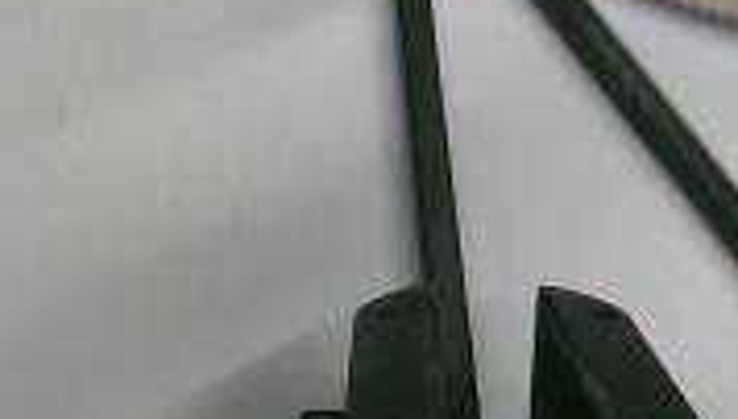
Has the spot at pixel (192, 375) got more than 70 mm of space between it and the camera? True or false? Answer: true
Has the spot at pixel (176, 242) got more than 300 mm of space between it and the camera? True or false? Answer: false
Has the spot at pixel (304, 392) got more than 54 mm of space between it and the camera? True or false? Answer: true
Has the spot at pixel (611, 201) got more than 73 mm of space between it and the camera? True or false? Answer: true
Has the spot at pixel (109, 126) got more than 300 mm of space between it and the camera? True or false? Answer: false
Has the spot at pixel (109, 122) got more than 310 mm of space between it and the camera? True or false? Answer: false
